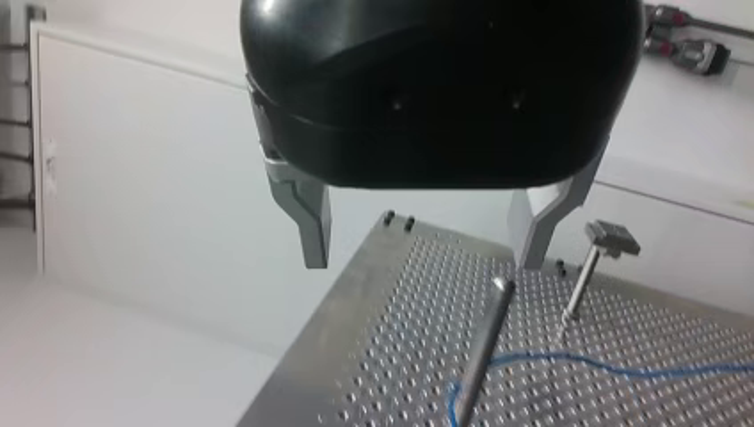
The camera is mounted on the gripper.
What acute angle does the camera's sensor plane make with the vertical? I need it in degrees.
22 degrees.
